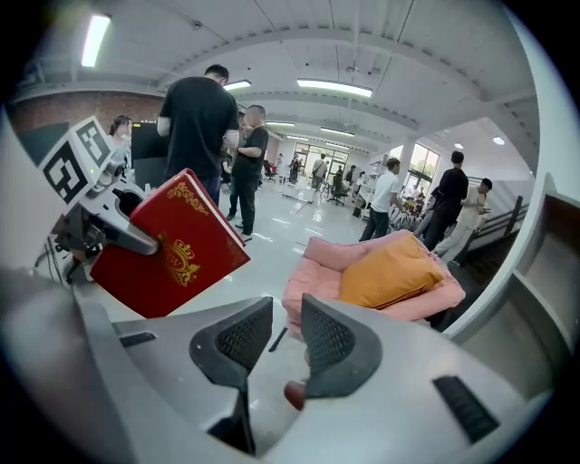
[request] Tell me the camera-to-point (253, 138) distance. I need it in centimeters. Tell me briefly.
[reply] The distance between the lens and point (253, 138) is 124 cm.
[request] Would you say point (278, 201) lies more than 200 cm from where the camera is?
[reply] yes
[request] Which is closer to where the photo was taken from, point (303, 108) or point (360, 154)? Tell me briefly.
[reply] Of point (360, 154) and point (303, 108), the one nearer the lens is point (303, 108).
